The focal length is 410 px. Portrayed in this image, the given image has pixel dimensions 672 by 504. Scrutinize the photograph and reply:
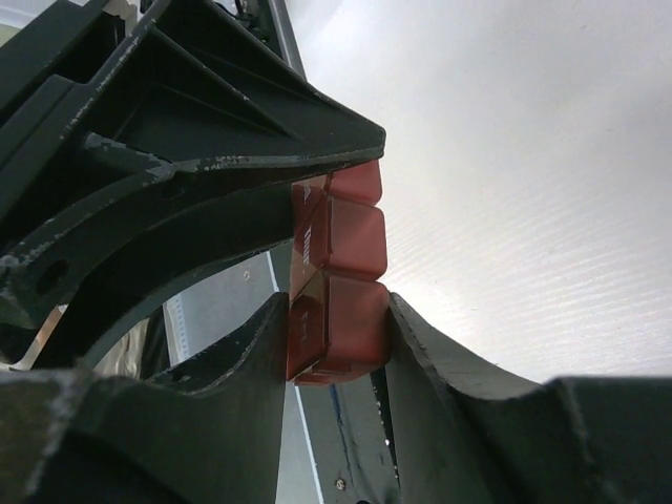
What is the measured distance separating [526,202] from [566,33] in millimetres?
99

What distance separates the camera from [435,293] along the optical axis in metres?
0.311

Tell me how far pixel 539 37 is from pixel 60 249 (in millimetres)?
276

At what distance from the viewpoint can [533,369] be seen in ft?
0.829

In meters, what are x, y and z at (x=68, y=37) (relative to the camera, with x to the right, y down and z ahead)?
(-0.068, -0.054, 0.102)

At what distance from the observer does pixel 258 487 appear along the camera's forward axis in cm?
8.5

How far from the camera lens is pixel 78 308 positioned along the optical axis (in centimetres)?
12.4

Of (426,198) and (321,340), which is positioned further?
(426,198)

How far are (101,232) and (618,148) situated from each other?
24.2 cm

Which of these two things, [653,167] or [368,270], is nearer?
[368,270]

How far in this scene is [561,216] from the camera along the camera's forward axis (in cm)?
23.9

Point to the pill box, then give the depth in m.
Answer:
(347, 247), 0.131 m

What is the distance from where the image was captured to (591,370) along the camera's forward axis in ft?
0.745

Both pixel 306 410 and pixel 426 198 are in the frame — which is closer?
pixel 426 198

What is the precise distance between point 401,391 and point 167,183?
0.072m

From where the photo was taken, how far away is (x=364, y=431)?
37.3cm

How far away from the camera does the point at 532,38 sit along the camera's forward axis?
0.250 m

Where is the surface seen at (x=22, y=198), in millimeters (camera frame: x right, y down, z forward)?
(-59, -10, 75)
